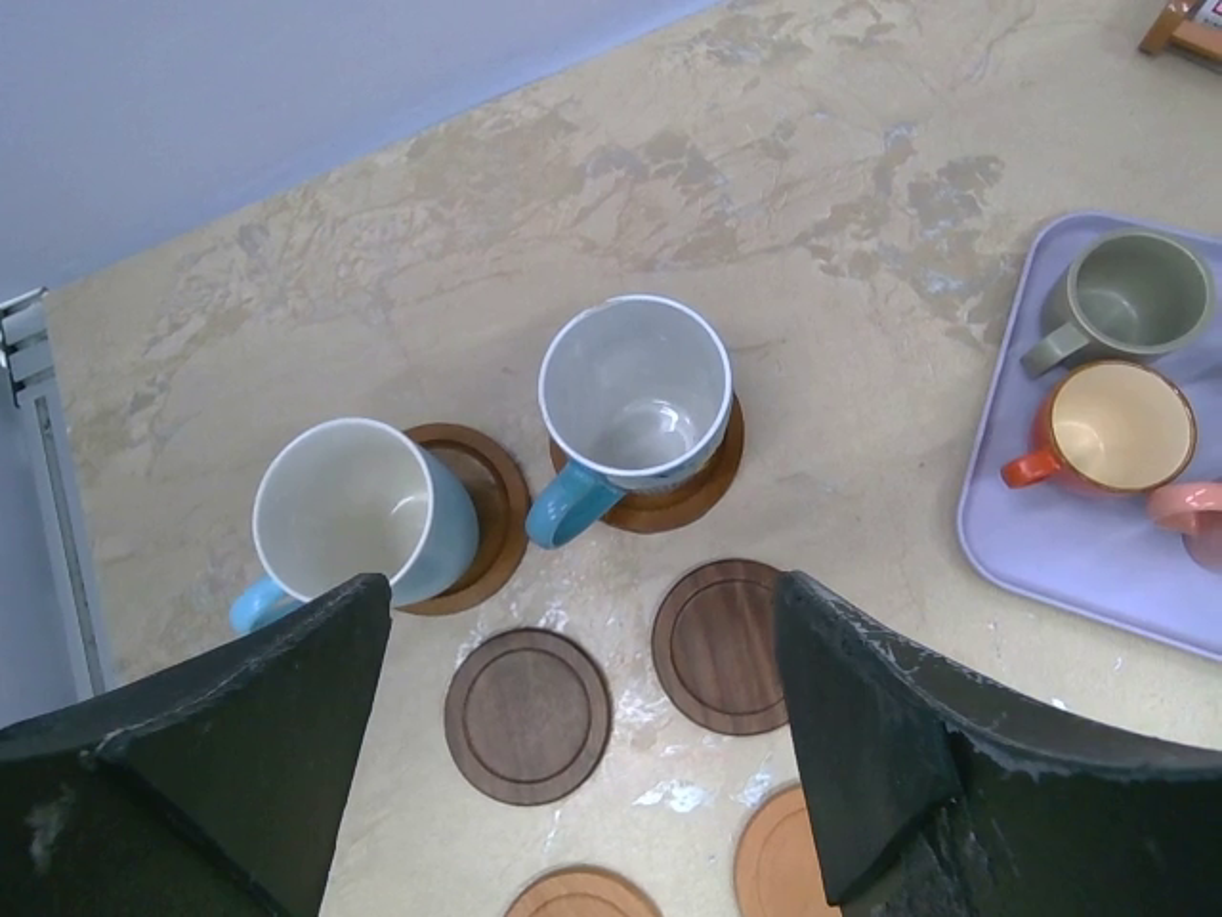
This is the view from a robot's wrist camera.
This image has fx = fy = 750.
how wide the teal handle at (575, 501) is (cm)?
4.0
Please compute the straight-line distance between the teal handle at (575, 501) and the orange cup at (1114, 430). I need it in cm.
25.5
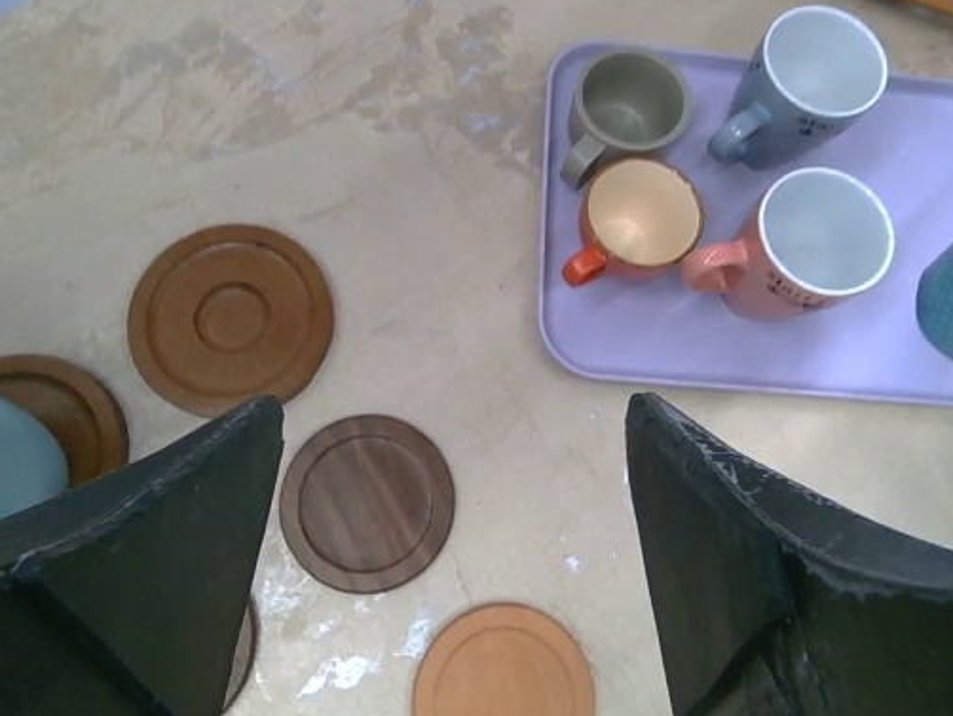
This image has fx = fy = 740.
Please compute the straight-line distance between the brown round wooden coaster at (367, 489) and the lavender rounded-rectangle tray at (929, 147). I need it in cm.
41.9
